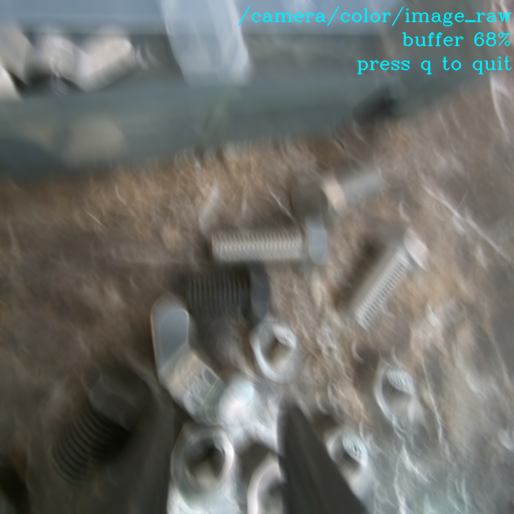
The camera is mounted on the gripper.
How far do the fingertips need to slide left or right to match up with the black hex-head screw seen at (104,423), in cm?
left by 4.1
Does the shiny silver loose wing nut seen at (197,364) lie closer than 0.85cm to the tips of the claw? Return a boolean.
false
